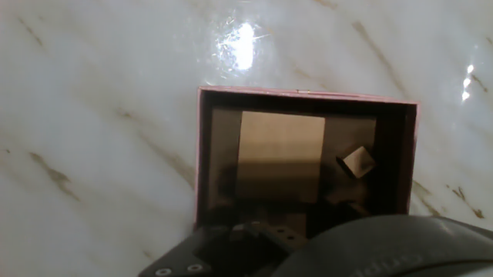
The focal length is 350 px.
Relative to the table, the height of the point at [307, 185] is 6.6 centimeters.
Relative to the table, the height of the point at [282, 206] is 6.4 centimeters.
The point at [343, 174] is 0.0 centimeters above the table.
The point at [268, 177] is 6.6 centimeters above the table.
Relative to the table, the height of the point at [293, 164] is 6.6 centimeters.
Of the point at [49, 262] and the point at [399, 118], the point at [49, 262] is lower.
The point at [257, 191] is 6.6 centimeters above the table.
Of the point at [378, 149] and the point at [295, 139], the point at [378, 149] is lower.
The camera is 30.2 centimeters above the table.
